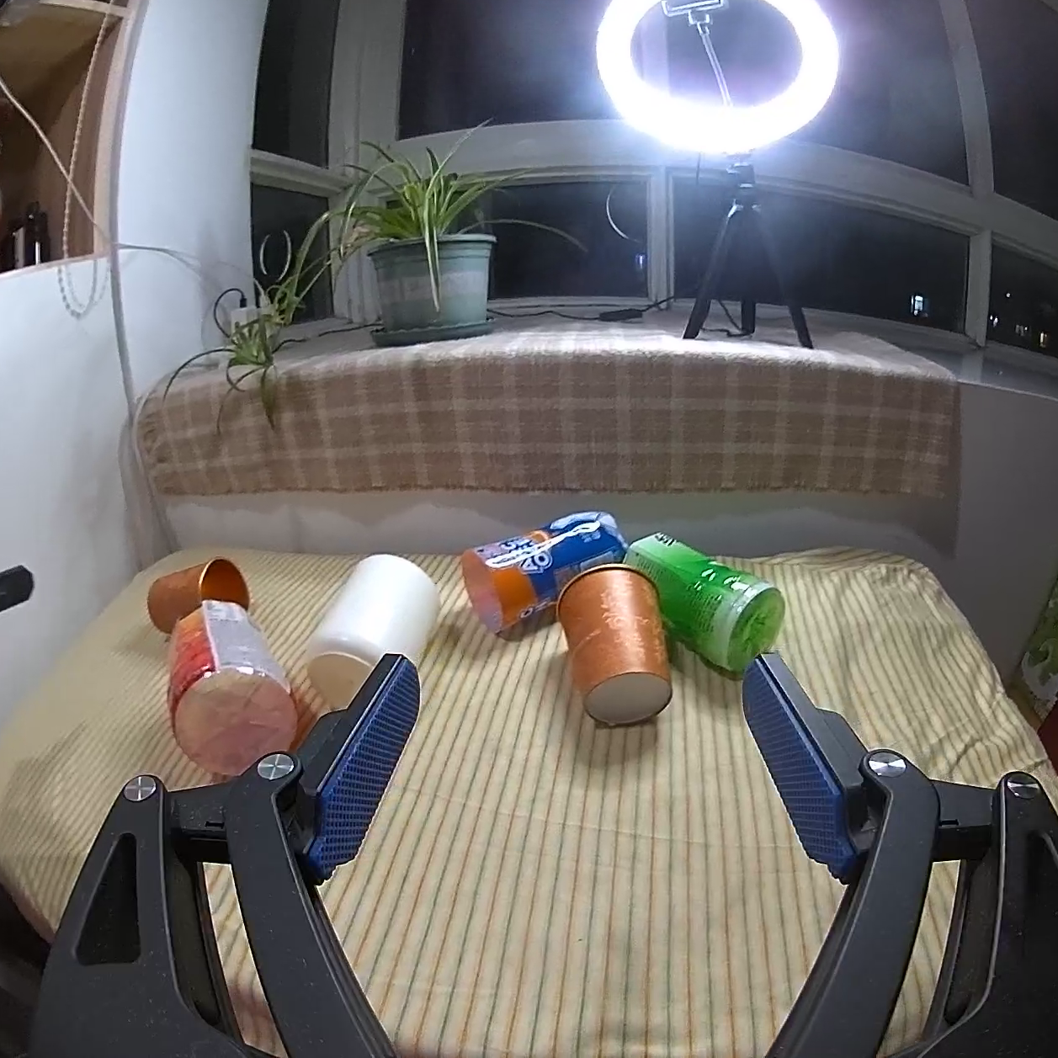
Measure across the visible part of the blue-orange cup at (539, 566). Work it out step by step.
Real span: about 12.9 cm
Opposite edges: (470, 601), (618, 527)
Span in the image = sqrt((618 - 470)^2 + (601 - 527)^2) = 165 px
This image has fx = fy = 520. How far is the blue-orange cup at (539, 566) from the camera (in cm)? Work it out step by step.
Distance = focal length * real span / span in the image = 520 * 12.9 / 165 = 40.7 cm
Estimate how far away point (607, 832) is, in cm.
23.1
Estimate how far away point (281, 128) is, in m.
0.736
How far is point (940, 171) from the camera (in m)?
0.872
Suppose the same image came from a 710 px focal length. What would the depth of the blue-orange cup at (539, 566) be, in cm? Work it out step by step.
Distance = focal length * real span / span in the image = 710 * 12.9 / 165 = 55.5 cm
